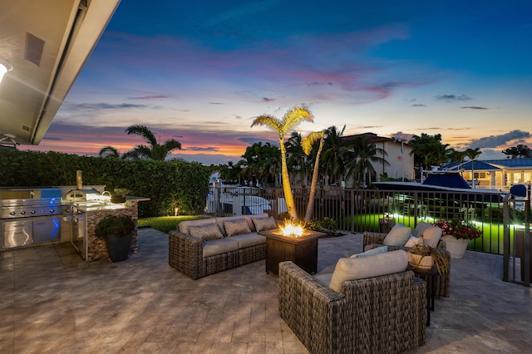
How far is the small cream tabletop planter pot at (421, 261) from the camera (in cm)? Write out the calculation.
Endpoints: (408, 260), (434, 263)
Actual size ≈ 28.0 cm
Apparent size = √((434 - 408)² + (263 - 260)²) = 26 px
Focal length ≈ 270 px
Depth = focal length × actual size / apparent size = 270 × 28.0 / 26 = 290.8 cm
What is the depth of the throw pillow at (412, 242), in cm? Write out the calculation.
Endpoints: (404, 246), (421, 238)
Actual size ≈ 26.8 cm
Apparent size = √((421 - 404)² + (246 - 238)²) = 19 px
Depth = focal length × actual size / apparent size = 270 × 26.8 / 19 = 380.8 cm
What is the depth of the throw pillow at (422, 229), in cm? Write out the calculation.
Endpoints: (413, 235), (429, 222)
Actual size ≈ 32.2 cm
Apparent size = √((429 - 413)² + (235 - 222)²) = 21 px
Depth = focal length × actual size / apparent size = 270 × 32.2 / 21 = 414.0 cm
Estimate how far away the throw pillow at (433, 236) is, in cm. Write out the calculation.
Endpoints: (433, 225), (433, 247)
Actual size ≈ 31.7 cm
Apparent size = 247 - 225 = 22 px
Depth = focal length × actual size / apparent size = 270 × 31.7 / 22 = 389.0 cm
